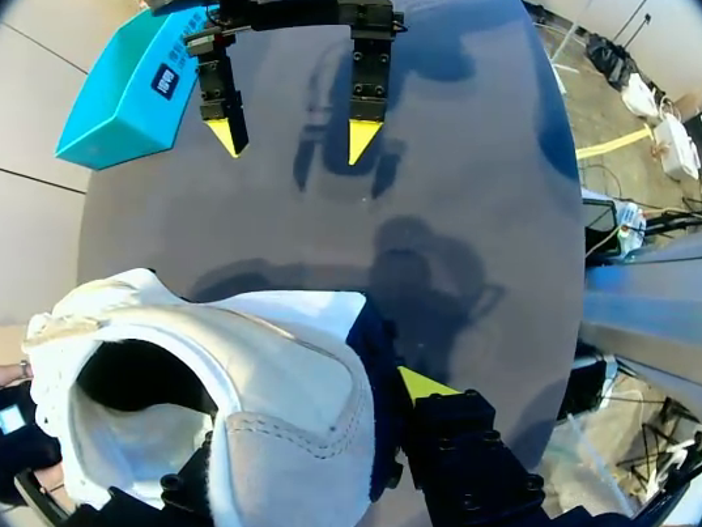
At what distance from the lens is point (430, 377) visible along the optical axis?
0.299 meters

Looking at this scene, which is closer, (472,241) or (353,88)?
(353,88)

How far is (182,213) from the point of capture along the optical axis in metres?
0.360

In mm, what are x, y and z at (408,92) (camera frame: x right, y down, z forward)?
(78, -234, 320)

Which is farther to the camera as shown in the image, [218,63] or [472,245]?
[472,245]

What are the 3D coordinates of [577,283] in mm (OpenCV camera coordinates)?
(300, 26, 276)

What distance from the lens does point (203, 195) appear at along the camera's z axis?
1.167 ft

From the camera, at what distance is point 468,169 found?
0.305m

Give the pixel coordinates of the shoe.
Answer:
(266,390)

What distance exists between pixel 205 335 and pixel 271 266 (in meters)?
0.271

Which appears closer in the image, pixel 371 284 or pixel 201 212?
pixel 371 284

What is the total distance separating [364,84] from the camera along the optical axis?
13.0 cm

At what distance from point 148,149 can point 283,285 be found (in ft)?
1.185

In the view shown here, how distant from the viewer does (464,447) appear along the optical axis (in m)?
0.057

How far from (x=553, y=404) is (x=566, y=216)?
260 mm

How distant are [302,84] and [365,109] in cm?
28.3

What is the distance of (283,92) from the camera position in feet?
1.139

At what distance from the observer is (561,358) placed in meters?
0.274
